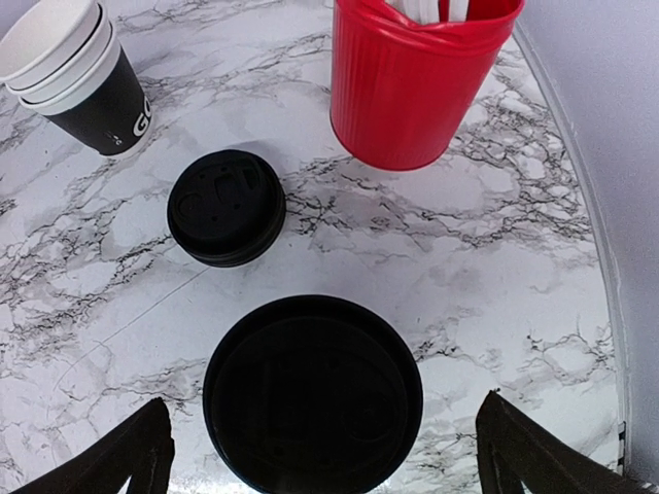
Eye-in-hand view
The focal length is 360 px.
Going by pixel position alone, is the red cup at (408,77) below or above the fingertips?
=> above
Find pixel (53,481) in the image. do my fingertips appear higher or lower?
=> higher
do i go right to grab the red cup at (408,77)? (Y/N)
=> Y
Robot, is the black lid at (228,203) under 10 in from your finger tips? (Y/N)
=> Y
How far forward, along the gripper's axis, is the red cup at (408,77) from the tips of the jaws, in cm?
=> 12.4
